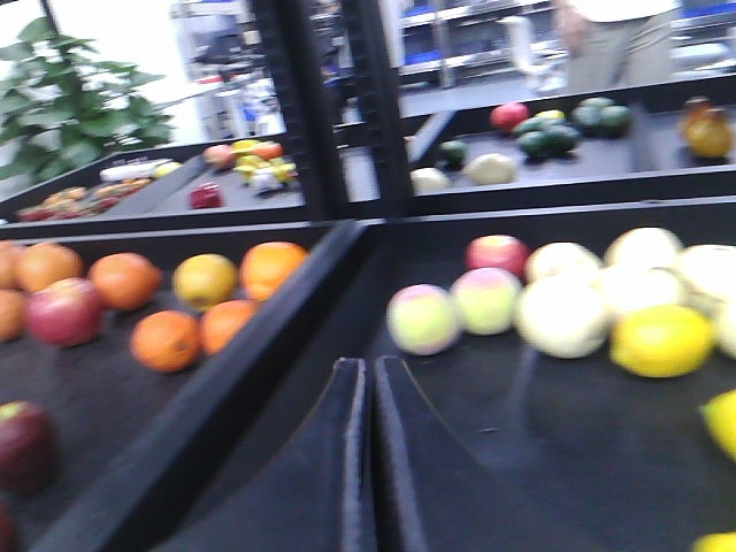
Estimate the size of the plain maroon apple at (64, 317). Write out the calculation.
Physical size ≈ 9.3 cm
Edge pixels: (64, 280), (64, 346)
Size in pixels = 346 − 280 = 66 px
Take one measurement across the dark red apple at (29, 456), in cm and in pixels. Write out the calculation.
Physical size ≈ 8.2 cm
Edge pixels: (29, 401), (29, 491)
Size in pixels = 491 − 401 = 90 px
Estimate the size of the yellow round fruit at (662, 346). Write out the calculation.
Physical size ≈ 6.7 cm
Edge pixels: (662, 305), (662, 377)
Size in pixels = 377 − 305 = 72 px
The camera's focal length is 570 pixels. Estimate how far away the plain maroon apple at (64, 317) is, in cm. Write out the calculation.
Distance = focal length × physical size ÷ size in pixels = 570 × 9.3 ÷ 66 = 80.3 cm
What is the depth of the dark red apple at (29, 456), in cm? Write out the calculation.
Distance = focal length × physical size ÷ size in pixels = 570 × 8.2 ÷ 90 = 51.9 cm
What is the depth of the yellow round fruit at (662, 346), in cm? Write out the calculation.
Distance = focal length × physical size ÷ size in pixels = 570 × 6.7 ÷ 72 = 53.0 cm
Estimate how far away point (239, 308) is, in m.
0.68
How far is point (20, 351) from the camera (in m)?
0.84
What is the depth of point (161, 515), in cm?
42.8
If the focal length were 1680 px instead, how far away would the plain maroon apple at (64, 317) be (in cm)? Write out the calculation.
Distance = focal length × physical size ÷ size in pixels = 1680 × 9.3 ÷ 66 = 236.7 cm
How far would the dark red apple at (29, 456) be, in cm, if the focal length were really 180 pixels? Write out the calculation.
Distance = focal length × physical size ÷ size in pixels = 180 × 8.2 ÷ 90 = 16.4 cm
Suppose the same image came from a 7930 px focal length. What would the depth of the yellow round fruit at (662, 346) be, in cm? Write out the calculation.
Distance = focal length × physical size ÷ size in pixels = 7930 × 6.7 ÷ 72 = 737.9 cm
